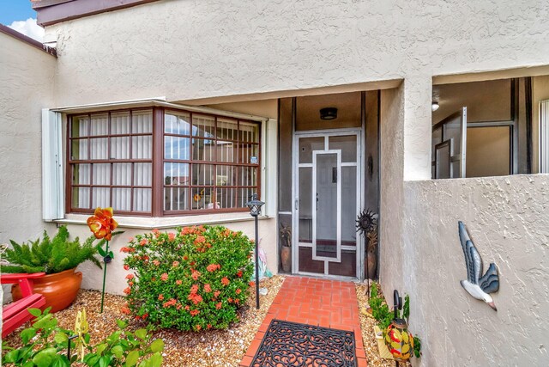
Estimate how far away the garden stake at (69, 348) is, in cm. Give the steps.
Edges: (76, 334), (69, 364)
Real size ≈ 19.8 cm
Size in pixels = sqrt((76 - 69)^2 + (364 - 334)^2) = 31 px
Focal length ≈ 240 px
Distance = focal length * real size / size in pixels = 240 * 19.8 / 31 = 153.3 cm
